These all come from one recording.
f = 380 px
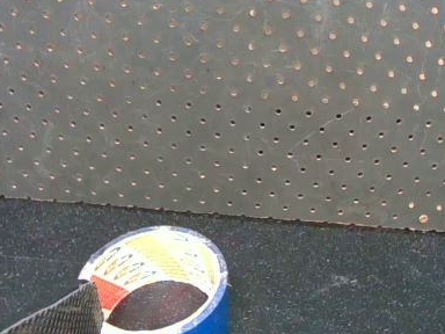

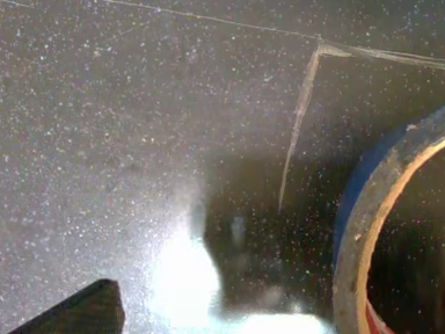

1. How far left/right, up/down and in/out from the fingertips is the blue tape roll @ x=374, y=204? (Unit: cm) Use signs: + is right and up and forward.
[1.6, 3.9, -2.1]
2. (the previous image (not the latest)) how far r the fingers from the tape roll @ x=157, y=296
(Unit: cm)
20.9
